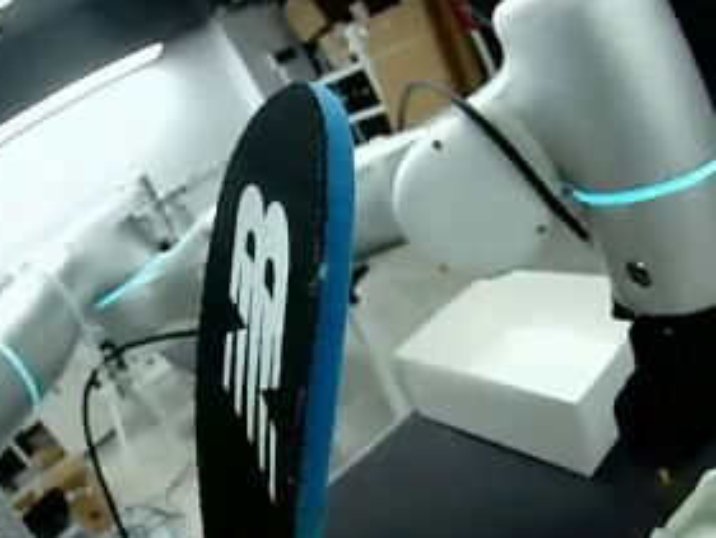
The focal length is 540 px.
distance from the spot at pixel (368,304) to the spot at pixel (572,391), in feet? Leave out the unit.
9.9

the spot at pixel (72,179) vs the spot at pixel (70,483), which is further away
spot at pixel (72,179)

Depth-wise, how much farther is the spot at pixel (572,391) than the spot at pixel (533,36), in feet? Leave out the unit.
1.3

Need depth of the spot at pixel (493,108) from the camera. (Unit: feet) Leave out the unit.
0.9

